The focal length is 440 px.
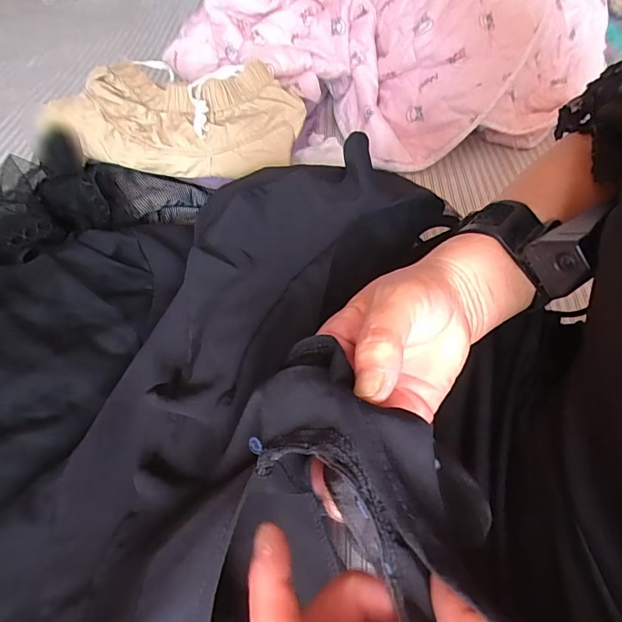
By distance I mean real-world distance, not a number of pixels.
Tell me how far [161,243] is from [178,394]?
183 millimetres

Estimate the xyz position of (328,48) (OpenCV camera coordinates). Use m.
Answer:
(0.027, -0.414, 0.689)

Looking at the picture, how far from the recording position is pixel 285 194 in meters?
0.338

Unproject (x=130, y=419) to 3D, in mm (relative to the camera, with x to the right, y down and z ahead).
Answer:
(-146, 88, 353)

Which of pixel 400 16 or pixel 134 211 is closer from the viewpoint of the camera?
pixel 134 211

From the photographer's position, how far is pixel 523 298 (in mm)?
271

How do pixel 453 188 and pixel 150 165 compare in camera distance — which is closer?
pixel 150 165

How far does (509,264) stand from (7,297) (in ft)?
1.294

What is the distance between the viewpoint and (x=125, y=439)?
1.139 feet

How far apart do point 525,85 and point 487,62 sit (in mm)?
111

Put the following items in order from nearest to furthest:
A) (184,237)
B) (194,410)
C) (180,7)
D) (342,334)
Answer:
(342,334) → (194,410) → (184,237) → (180,7)

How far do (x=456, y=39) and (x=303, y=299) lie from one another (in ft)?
1.731

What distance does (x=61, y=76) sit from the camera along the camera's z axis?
2.861 feet

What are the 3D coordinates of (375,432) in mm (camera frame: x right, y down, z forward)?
(24, 44, 159)

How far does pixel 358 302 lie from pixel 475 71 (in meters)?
0.540

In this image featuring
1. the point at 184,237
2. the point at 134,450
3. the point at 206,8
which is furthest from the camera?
the point at 206,8

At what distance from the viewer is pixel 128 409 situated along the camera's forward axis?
35.4cm

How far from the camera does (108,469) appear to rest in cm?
33.5

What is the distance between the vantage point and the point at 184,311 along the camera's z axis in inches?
13.35

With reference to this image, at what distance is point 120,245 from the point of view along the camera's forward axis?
0.412m

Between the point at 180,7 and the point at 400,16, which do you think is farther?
the point at 180,7

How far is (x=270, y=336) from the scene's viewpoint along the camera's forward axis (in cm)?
28.3

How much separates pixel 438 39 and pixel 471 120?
11.9 cm
